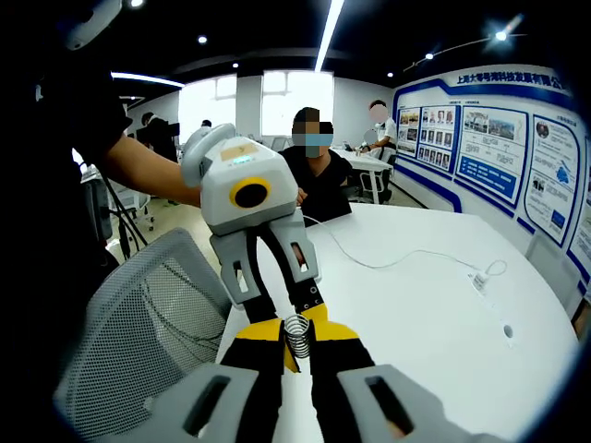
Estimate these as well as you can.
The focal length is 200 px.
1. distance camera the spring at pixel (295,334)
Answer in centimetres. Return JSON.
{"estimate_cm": 11.0}
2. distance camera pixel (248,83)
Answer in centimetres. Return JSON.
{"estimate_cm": 363.7}
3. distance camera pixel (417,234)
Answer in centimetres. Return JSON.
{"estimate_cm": 57.1}
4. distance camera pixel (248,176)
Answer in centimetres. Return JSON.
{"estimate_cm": 11.4}
